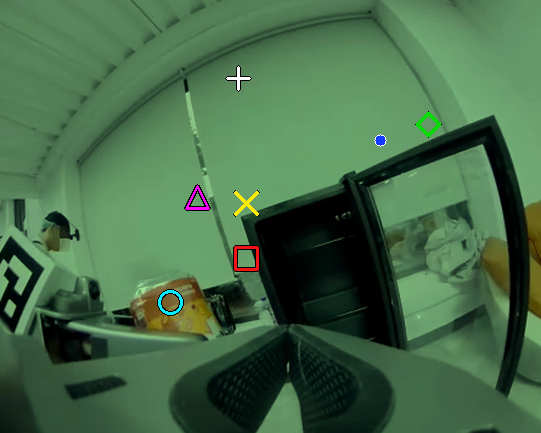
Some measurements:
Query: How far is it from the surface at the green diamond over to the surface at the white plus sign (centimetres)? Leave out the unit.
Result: 139.9
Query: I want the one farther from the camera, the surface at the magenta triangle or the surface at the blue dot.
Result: surface at the magenta triangle
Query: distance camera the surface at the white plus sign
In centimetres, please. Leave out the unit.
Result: 126.8
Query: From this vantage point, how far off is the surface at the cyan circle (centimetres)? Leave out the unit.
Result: 12.5
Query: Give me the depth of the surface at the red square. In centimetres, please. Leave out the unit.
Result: 119.0
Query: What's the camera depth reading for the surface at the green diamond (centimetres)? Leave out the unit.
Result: 92.9
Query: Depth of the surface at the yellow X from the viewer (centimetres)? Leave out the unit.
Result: 120.1
